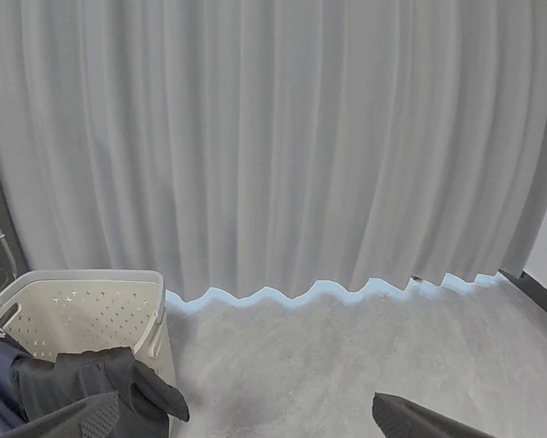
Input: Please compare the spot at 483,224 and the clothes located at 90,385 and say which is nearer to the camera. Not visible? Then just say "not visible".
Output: the clothes located at 90,385
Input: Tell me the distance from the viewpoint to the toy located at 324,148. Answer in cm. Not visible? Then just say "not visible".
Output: not visible
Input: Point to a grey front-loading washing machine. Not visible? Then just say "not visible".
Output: not visible
